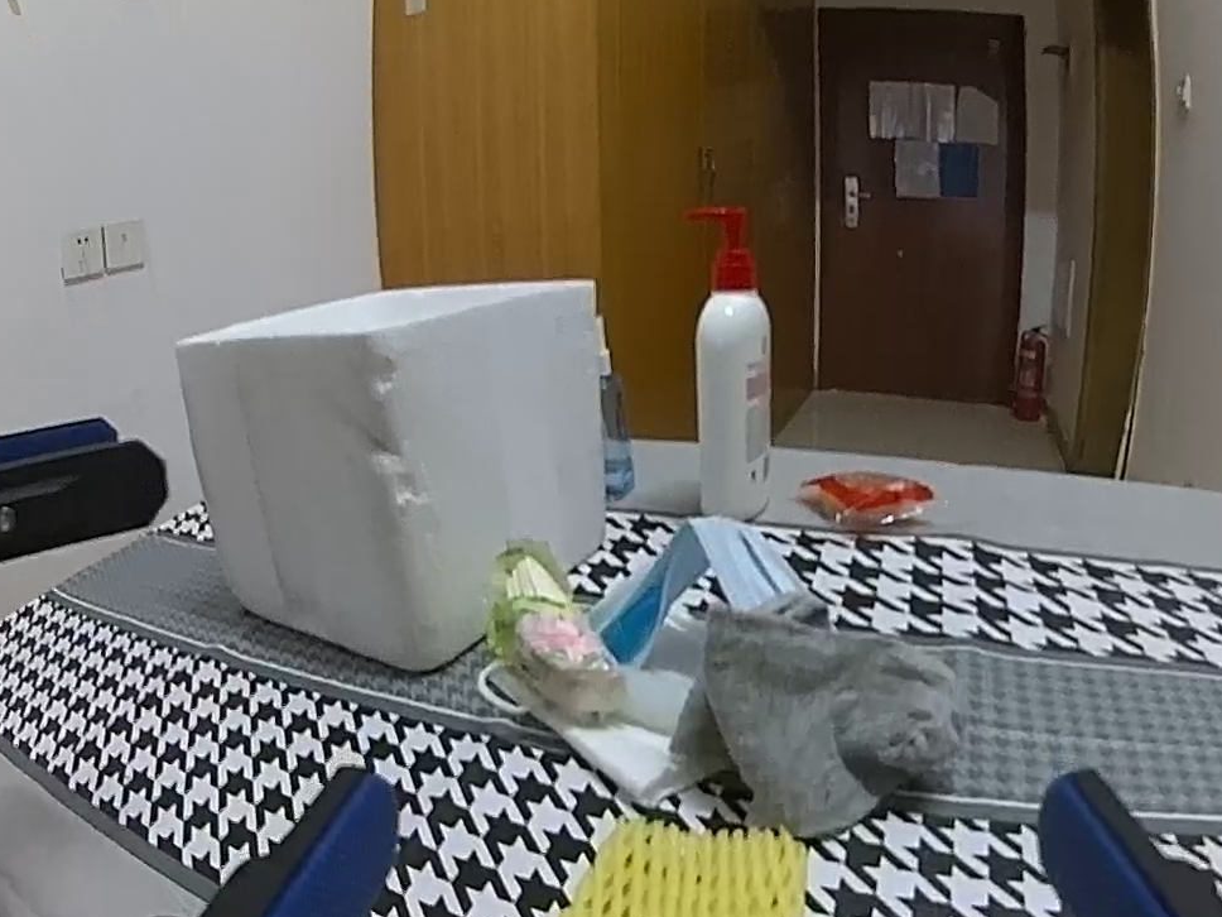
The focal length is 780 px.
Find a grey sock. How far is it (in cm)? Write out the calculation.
Pixel: (823, 720)
Endpoints: (697, 686), (952, 758)
Size in the image = √((952 - 697)² + (758 - 686)²) = 265 px
Real size ≈ 9.2 cm
Distance from the camera = focal length × real size / size in the image = 780 × 9.2 / 265 = 27.1 cm
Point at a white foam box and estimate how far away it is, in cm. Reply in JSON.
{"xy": [388, 436], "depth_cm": 29.4}
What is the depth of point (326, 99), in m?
1.309
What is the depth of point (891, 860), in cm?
23.7
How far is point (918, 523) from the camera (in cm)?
49.1
